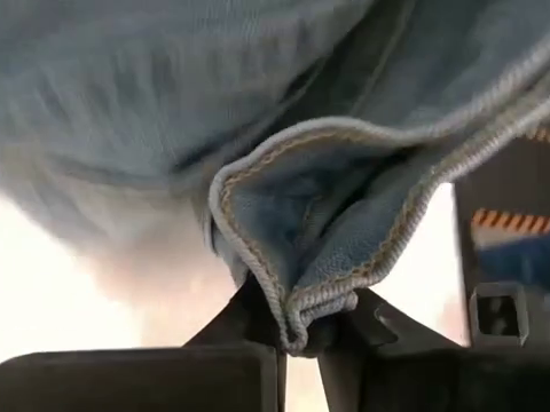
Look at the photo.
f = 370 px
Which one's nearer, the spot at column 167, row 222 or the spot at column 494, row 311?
The spot at column 167, row 222.
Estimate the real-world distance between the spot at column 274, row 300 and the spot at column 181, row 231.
21 cm.
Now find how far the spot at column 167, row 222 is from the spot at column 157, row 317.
7 cm.
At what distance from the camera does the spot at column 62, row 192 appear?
24 cm.
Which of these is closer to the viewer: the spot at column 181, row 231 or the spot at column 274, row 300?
The spot at column 274, row 300.
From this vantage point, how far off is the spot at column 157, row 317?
26 cm.
